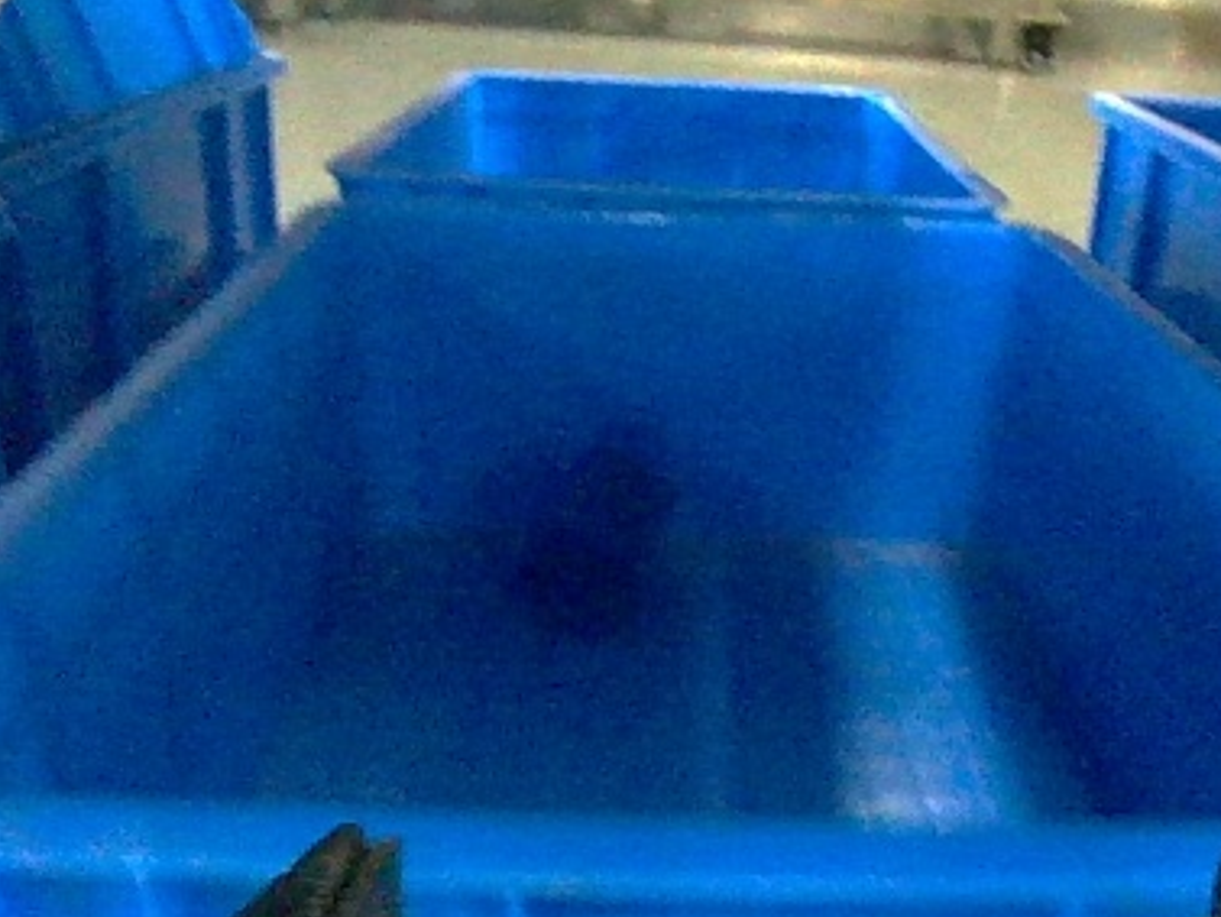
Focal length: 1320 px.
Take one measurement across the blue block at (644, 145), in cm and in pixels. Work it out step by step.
Physical size ≈ 31.5 cm
Edges: (378, 134), (954, 158)
Apparent size = sqrt((954 - 378)^2 + (158 - 134)^2) = 576 px
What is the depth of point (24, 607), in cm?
26.6
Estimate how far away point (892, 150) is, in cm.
85.3
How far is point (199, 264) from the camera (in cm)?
84.2
